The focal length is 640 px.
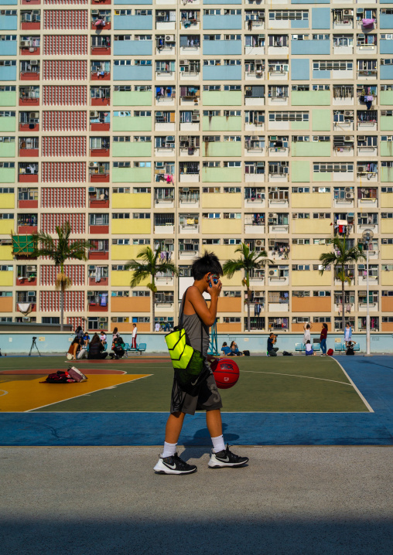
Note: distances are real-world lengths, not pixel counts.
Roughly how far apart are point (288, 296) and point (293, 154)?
604 inches

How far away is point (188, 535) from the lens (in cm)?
451

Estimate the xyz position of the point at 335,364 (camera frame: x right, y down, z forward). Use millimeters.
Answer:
(5482, 3436, 25391)

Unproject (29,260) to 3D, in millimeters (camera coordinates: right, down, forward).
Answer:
(-18212, -1809, 69938)

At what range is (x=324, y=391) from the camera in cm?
1498

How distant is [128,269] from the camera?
68.0 m

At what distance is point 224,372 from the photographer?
7.46 metres

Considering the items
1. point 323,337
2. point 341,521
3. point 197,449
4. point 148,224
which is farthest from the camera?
point 148,224

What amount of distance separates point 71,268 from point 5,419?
59683 mm

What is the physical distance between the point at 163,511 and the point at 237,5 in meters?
72.3

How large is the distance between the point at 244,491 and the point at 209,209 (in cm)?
6433

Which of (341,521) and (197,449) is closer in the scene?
(341,521)

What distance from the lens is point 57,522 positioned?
4832 mm

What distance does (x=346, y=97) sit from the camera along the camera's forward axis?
70.1 metres

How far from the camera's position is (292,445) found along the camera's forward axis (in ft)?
26.4

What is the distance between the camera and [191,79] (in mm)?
70125

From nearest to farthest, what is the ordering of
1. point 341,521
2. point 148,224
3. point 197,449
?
point 341,521 → point 197,449 → point 148,224

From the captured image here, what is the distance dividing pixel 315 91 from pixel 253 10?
1112 cm

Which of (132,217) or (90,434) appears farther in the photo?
(132,217)

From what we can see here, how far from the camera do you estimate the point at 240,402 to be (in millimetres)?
13219

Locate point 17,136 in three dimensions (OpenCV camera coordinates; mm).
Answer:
(-19613, -15462, 70438)

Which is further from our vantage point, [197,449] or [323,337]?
[323,337]

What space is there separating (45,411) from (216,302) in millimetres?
6359
